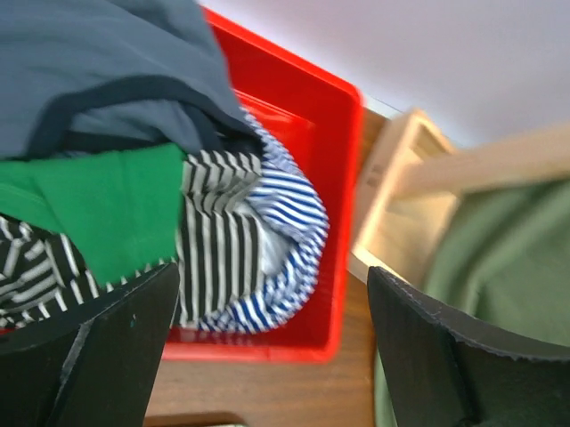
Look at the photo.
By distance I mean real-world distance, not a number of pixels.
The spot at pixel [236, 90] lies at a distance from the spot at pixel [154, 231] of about 24.2 cm.
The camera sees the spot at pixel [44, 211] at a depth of 19.4 cm.
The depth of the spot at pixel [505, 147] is 32.7 cm.
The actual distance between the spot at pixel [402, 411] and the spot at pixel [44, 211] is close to 20.5 cm.
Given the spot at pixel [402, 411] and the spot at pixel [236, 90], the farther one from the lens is the spot at pixel [236, 90].
